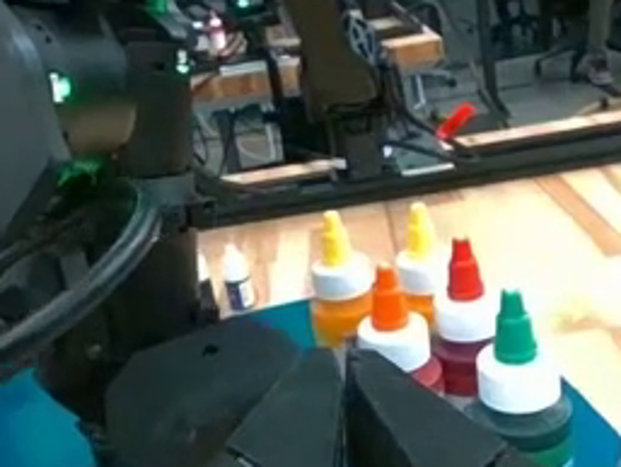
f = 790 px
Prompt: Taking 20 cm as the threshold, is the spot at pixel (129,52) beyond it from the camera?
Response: yes

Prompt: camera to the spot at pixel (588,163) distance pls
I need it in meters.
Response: 0.762 m

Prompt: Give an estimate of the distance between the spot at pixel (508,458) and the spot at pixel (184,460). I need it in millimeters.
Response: 156 mm

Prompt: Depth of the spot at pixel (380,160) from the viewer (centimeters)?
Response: 77.0 cm

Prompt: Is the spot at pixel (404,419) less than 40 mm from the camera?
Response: no

